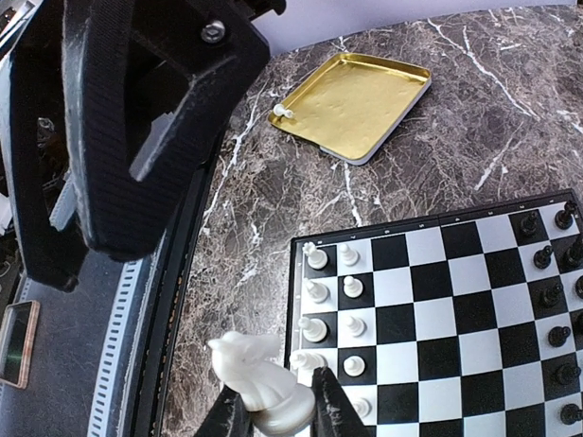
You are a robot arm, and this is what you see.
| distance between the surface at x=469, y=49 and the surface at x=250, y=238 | 0.408 meters |
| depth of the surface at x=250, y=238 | 0.359 meters |
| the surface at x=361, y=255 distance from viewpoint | 0.279 meters |
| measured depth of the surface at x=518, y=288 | 0.208 meters |
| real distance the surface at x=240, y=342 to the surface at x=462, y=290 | 0.215 meters |
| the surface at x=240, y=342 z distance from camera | 0.073 meters |
